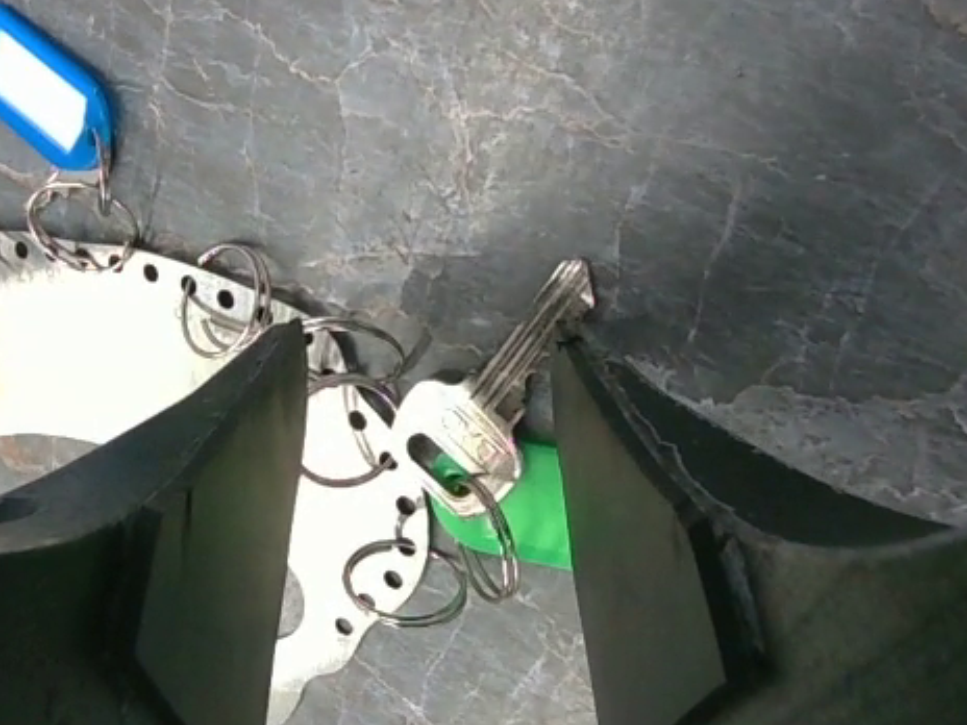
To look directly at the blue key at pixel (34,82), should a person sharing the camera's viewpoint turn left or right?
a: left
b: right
a
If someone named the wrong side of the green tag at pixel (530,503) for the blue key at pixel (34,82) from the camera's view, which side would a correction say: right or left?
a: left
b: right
a
